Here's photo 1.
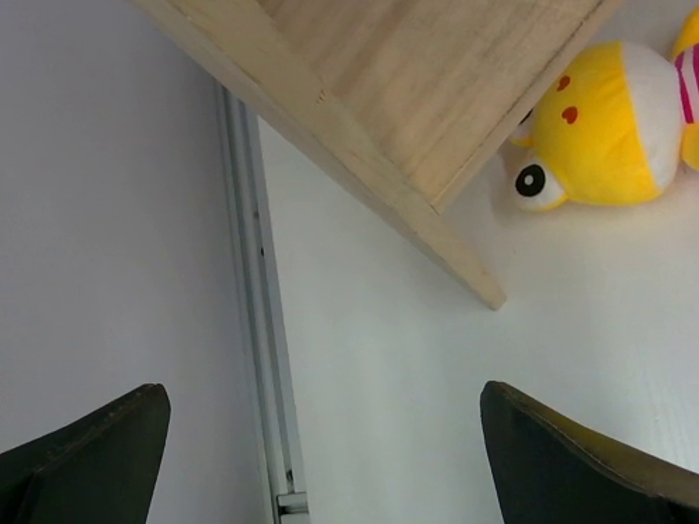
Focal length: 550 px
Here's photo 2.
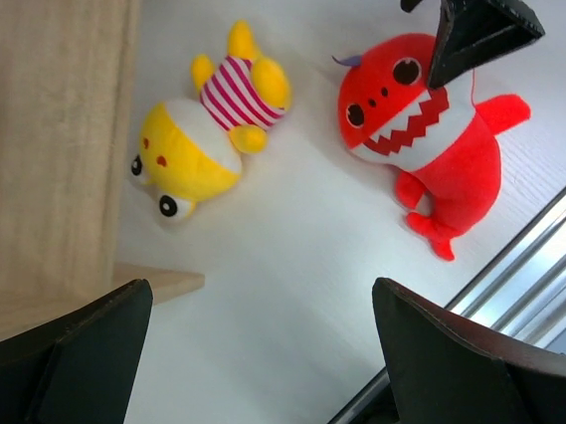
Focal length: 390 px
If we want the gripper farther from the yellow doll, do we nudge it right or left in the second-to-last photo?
left
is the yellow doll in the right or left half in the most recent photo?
left
